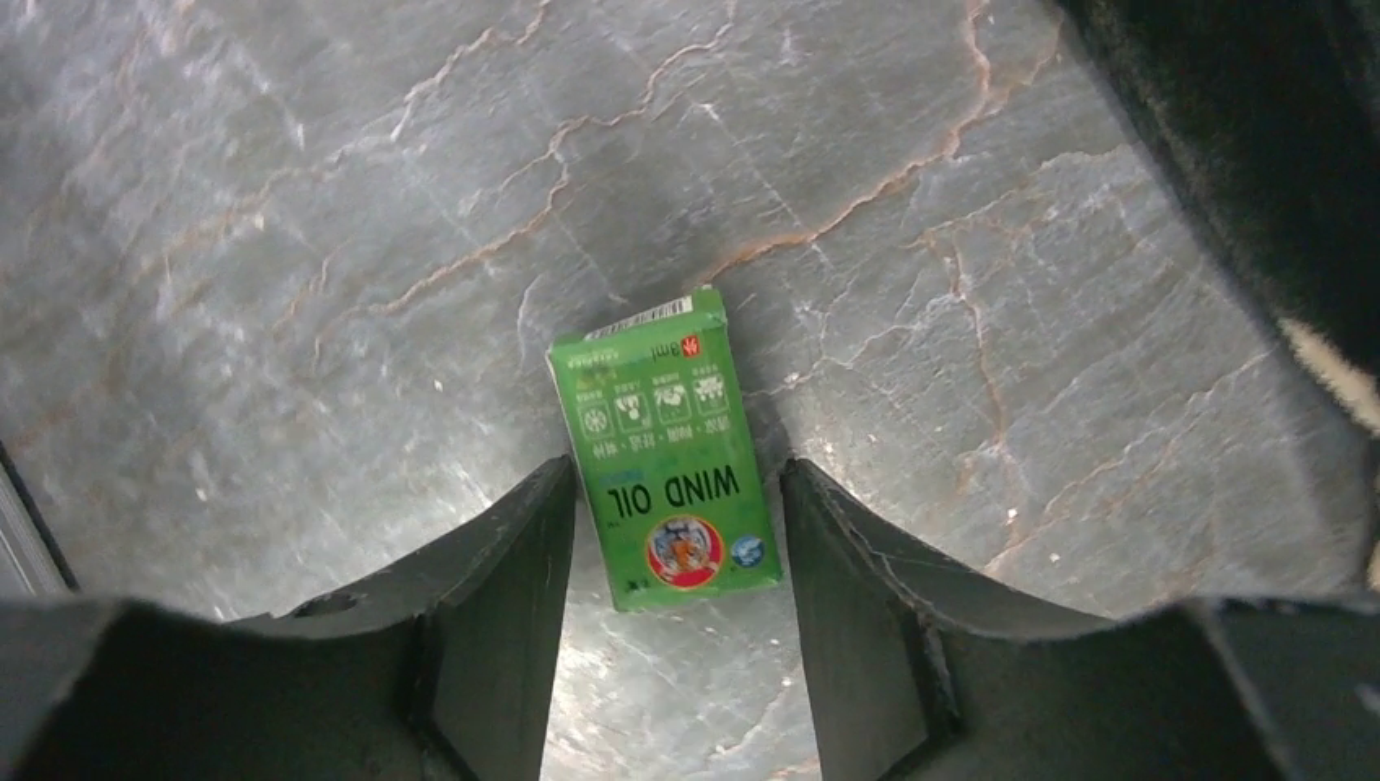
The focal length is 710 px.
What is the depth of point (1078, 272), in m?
0.154
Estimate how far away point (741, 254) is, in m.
0.151
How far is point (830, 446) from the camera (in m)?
0.156
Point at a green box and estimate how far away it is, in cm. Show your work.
Position in the image: (645, 375)
Edges: (633, 317), (695, 598)
Apparent span = √((695 - 633)² + (598 - 317)²) = 288 px
Physical span ≈ 5.6 cm
Distance from the camera = focal length · physical span / apparent span = 710 · 5.6 / 288 = 13.8 cm
